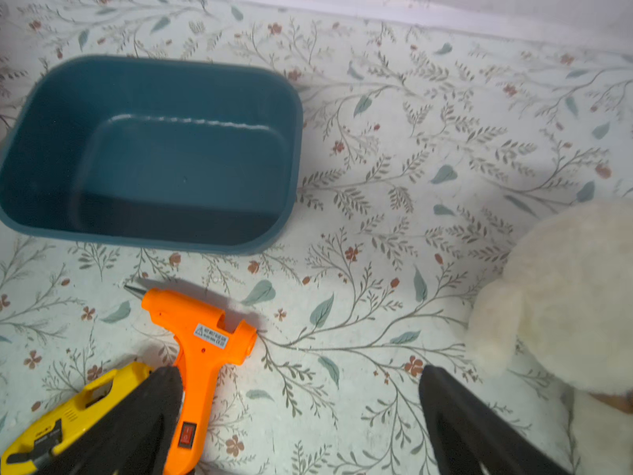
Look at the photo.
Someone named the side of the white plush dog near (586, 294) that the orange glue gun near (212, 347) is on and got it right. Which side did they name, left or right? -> left
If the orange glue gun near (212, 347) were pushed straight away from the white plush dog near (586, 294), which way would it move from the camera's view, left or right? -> left
